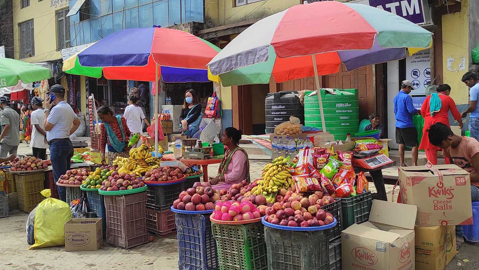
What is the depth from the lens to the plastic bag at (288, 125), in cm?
565.2
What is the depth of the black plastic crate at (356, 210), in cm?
380.9
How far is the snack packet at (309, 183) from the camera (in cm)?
379.7
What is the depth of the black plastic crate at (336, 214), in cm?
362.7
